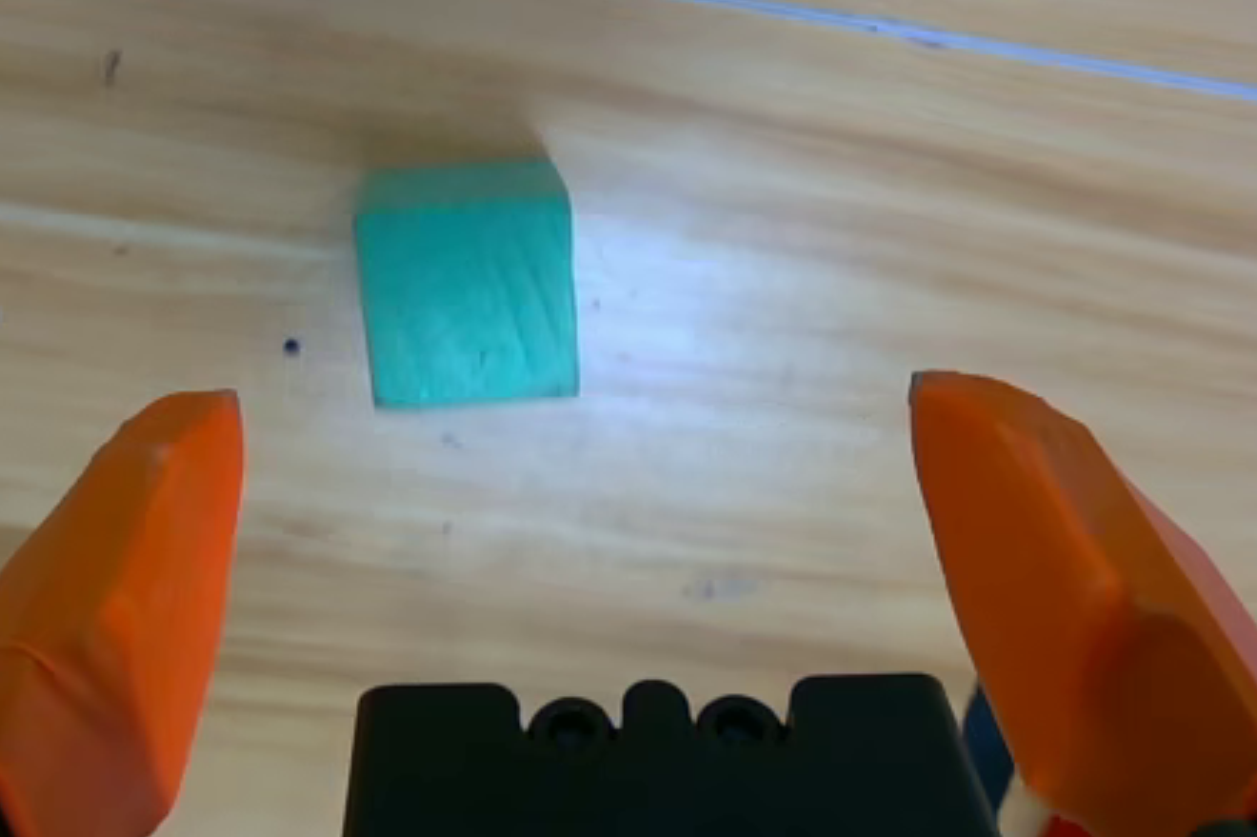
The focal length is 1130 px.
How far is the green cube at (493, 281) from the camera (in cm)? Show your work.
Actual size: about 3.9 cm
Opposite edges: (361, 293), (572, 275)
Size in pixels = sqrt((572 - 361)^2 + (293 - 275)^2) = 212 px
Depth = focal length * actual size / size in pixels = 1130 * 3.9 / 212 = 20.8 cm
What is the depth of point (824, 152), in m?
0.247
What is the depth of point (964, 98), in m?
0.245
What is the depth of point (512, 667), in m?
0.289
